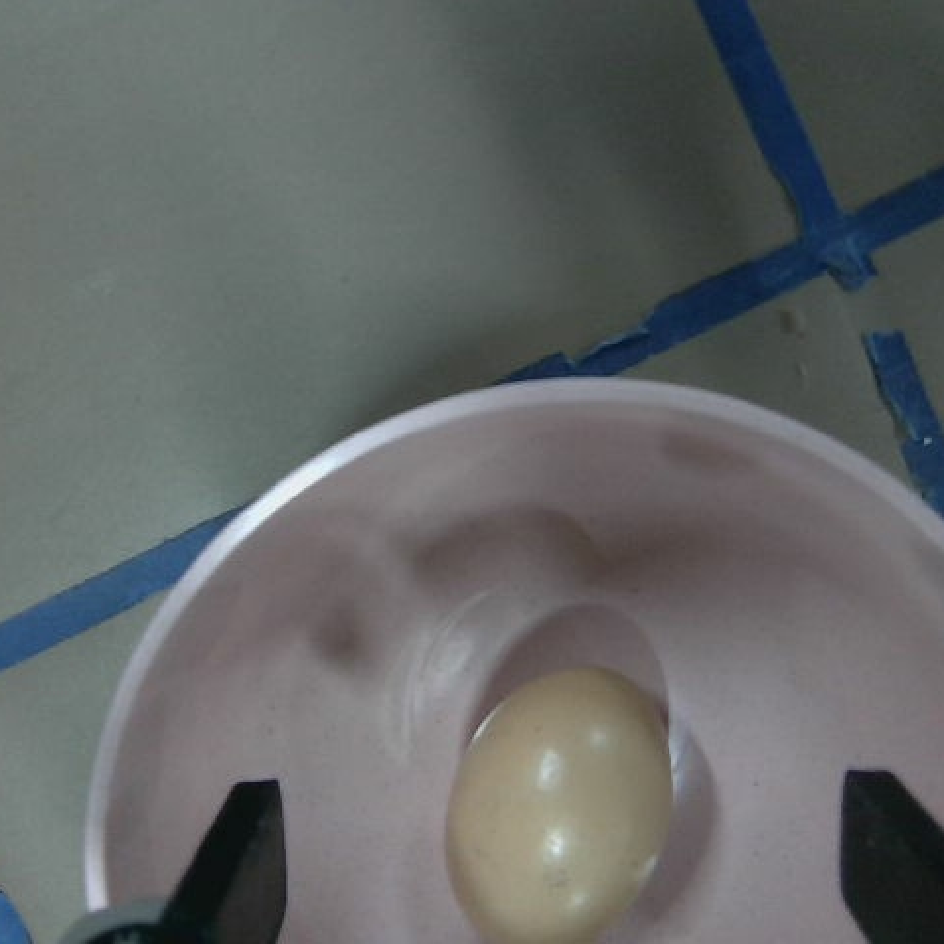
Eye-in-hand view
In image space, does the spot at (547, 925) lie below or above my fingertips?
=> Below.
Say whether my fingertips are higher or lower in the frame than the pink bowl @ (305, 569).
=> Lower.
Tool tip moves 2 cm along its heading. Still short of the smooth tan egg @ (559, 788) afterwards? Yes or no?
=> No.
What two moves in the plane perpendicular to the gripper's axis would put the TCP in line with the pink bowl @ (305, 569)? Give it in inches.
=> Left: 1.8 in, up: 1.6 in.
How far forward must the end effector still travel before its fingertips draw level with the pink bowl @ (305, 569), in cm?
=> 0.7 cm.
